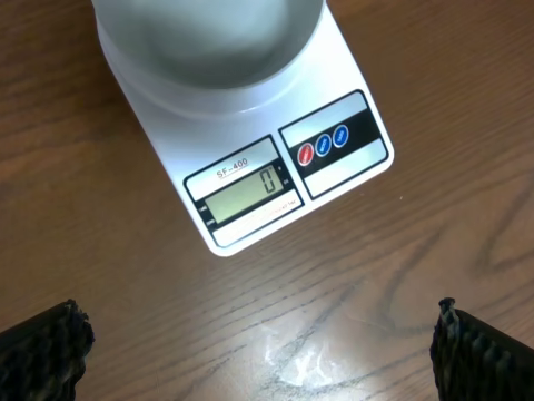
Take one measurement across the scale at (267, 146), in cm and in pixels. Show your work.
True size ≈ 15.0 cm
Opposite edges: (151, 143), (345, 42)
Size in pixels = √((345 - 151)² + (143 - 42)²) = 219 px
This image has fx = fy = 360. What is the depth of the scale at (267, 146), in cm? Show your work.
Distance from the camera = focal length · true size / size in pixels = 360 · 15.0 / 219 = 24.7 cm
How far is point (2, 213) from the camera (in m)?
0.243
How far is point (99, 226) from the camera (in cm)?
25.1
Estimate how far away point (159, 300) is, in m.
0.257
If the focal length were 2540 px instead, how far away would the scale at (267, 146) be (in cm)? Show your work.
Distance from the camera = focal length · true size / size in pixels = 2540 · 15.0 / 219 = 174.0 cm
